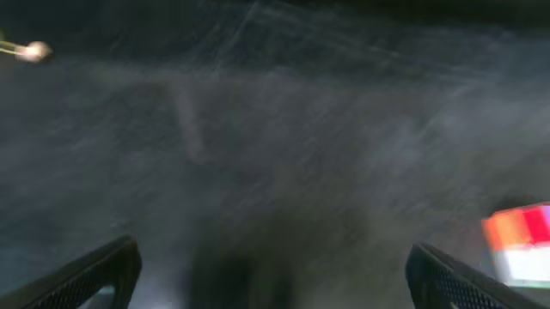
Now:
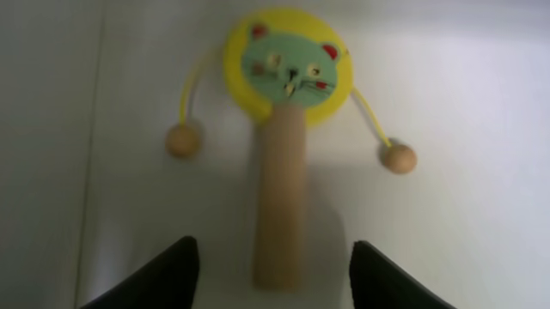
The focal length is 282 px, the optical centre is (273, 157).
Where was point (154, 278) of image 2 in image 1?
on the gripper
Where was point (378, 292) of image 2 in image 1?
on the gripper
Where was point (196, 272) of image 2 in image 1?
on the gripper
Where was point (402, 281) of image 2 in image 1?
on the gripper
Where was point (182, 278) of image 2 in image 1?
on the gripper
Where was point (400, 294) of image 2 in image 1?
on the gripper
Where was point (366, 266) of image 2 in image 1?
on the gripper
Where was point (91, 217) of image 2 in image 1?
out of view
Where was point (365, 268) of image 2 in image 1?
on the gripper
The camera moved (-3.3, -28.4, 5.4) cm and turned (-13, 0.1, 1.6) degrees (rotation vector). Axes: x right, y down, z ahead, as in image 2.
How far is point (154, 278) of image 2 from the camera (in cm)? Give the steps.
In image 1: it moves with the camera, so can't triangulate
Depth ~ 7.0 cm
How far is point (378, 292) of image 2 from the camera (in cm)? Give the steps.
In image 1: it moves with the camera, so can't triangulate
Depth ~ 7.3 cm
